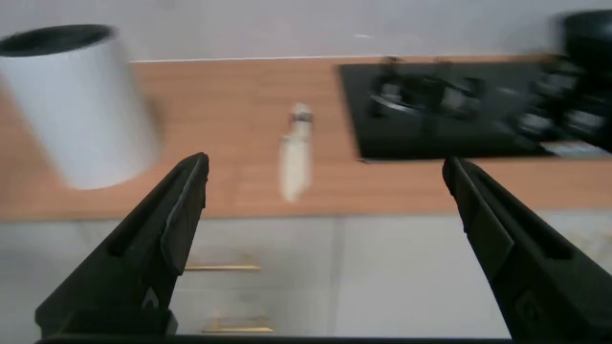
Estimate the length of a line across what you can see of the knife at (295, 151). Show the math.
True size ≈ 5.5 cm
Edges: (279, 151), (311, 152)
Size in the image = √((311 - 279)² + (152 - 151)²) = 32 px
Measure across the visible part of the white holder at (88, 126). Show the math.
True size ≈ 22.8 cm
Edges: (48, 27), (112, 185)
Size in the image = √((112 - 48)² + (185 - 27)²) = 170 px
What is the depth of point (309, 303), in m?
0.649
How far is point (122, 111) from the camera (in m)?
0.425
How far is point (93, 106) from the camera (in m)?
0.388
